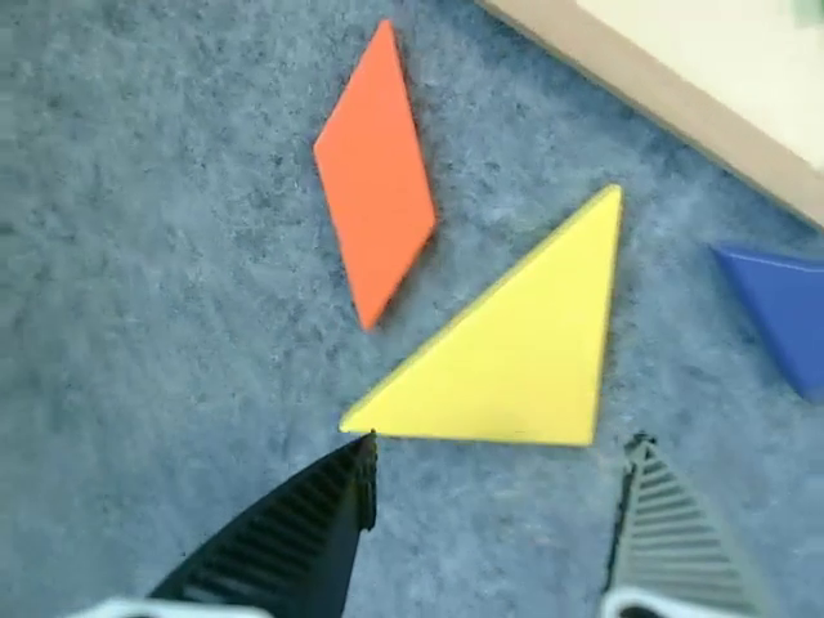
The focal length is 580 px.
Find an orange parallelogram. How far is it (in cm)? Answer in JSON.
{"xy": [377, 193], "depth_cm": 14.8}
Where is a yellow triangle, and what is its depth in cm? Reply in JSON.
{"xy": [515, 355], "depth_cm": 15.9}
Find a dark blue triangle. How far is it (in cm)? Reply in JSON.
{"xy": [779, 310], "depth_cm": 14.6}
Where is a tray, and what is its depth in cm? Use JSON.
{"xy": [670, 92], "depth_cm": 13.4}
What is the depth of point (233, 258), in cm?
16.5
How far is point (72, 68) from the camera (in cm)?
15.0
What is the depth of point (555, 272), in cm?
14.9
